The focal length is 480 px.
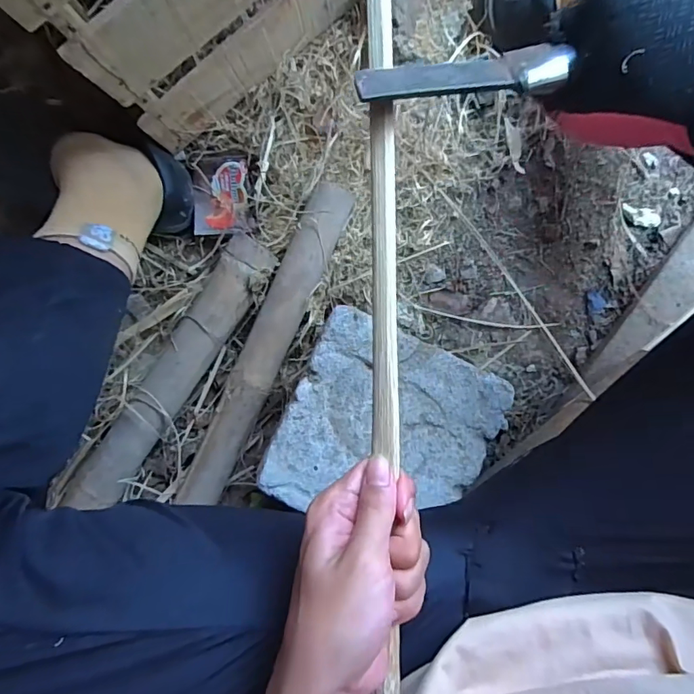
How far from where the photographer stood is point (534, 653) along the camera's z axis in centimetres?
28.1

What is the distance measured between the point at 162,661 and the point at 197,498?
0.921 ft

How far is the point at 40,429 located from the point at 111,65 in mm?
275

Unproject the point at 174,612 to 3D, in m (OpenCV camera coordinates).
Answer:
(-0.101, 0.156, 0.281)

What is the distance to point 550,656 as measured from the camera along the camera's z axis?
0.280 metres

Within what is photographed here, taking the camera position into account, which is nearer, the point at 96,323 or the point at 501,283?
the point at 96,323

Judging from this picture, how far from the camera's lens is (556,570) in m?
0.312

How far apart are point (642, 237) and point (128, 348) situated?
60.2 centimetres

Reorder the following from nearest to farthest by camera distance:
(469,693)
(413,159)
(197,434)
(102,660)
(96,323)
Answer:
(102,660), (469,693), (96,323), (413,159), (197,434)

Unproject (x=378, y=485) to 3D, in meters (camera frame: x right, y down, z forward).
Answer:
(0.018, 0.078, 0.268)

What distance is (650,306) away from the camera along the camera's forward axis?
0.520m

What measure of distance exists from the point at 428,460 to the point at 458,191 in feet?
0.965

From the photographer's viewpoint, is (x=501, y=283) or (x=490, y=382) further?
(x=501, y=283)

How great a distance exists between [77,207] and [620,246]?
0.560m

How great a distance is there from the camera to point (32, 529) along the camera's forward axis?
0.901 feet

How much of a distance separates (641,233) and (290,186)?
39.6 cm

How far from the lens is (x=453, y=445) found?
45.9cm

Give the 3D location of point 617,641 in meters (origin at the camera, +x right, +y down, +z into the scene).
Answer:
(0.156, 0.170, 0.277)

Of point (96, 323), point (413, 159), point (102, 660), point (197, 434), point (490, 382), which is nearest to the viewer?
point (102, 660)

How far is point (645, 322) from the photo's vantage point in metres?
0.520

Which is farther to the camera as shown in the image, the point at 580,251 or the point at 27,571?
the point at 580,251

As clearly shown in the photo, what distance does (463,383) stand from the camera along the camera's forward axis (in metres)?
0.457

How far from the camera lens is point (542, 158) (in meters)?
0.529
